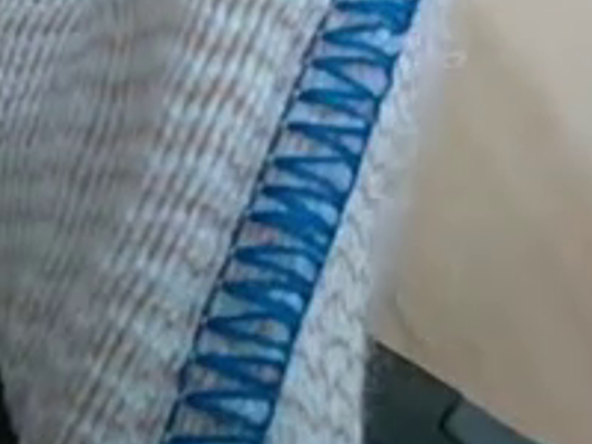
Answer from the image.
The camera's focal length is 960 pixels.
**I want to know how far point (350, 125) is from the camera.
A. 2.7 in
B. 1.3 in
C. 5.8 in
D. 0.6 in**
A.

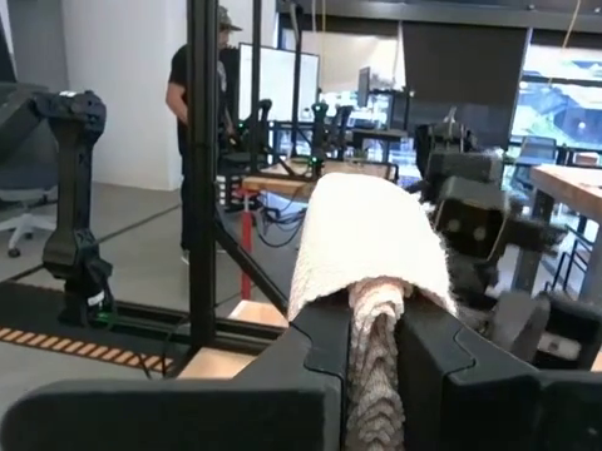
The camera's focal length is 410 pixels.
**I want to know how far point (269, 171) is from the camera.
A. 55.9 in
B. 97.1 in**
B.

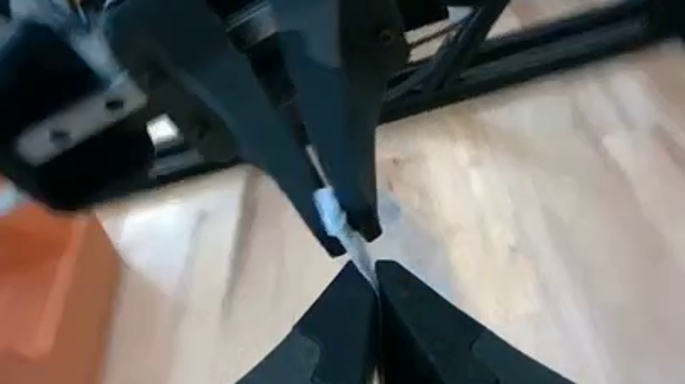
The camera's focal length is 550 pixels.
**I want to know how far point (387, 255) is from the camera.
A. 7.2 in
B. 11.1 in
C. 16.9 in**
C.

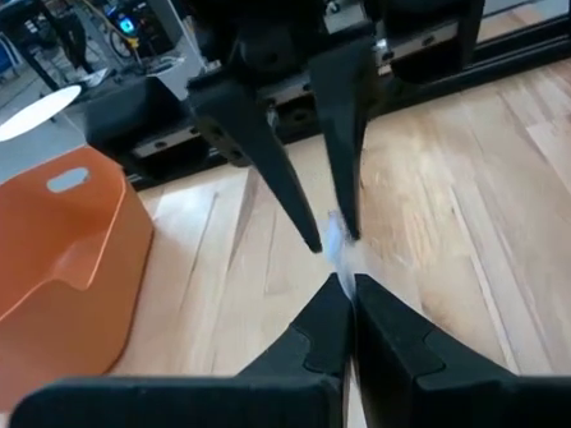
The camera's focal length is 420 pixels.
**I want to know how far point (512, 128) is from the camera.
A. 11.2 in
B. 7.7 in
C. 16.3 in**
C.

